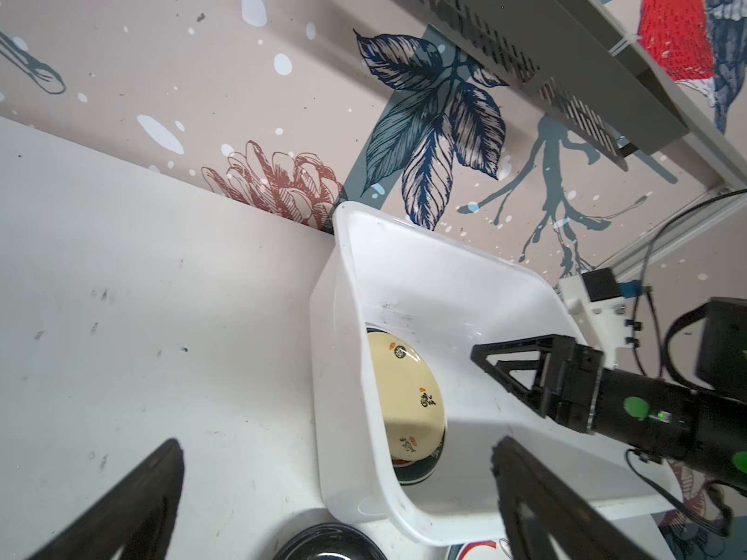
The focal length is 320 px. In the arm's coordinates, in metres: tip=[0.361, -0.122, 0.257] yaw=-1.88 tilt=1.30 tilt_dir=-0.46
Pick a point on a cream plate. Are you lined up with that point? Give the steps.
Cream plate: pixel (409, 388)
Spot straight below the gripper: (187, 556)
Error right in the image ~ 0.234 m
Error up in the image ~ 0.171 m
Image right, in the arm's axes = (cos(yaw), sin(yaw)) = (cos(-1.88), sin(-1.88)) = (-0.304, -0.953)
Image up, in the arm's axes = (-sin(yaw), cos(yaw)) = (0.953, -0.304)
Move = error right * image right + error up * image up = 0.234 * (-0.304, -0.953) + 0.171 * (0.953, -0.304) = (0.092, -0.275) m
New position = tip + move = (0.361, -0.122) + (0.092, -0.275) = (0.453, -0.397) m
Distance to move = sqrt(0.092**2 + (-0.275)**2) = 0.290 m
Lined up (within 0.02 m)? 0.290 >= 0.02, so no
